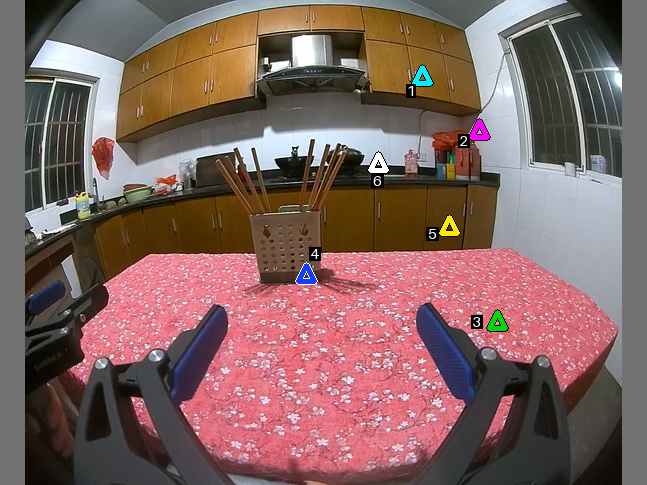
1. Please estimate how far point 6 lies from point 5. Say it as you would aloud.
Three feet.
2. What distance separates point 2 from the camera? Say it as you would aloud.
Five feet.
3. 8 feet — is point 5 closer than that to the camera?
Yes.
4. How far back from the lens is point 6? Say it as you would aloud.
Seven feet.
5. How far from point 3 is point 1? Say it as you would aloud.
Seven feet.
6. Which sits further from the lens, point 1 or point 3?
Point 1.
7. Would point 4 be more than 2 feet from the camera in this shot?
No.
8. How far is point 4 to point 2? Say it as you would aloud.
Seven feet.
